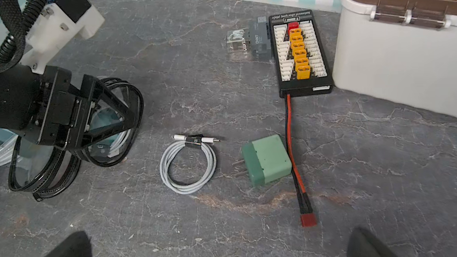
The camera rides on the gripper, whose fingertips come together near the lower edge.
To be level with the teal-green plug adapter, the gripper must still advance 16.7 centimeters.
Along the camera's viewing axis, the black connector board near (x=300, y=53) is 36.1 centimeters out.
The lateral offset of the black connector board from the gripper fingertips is 11.3 centimeters right.
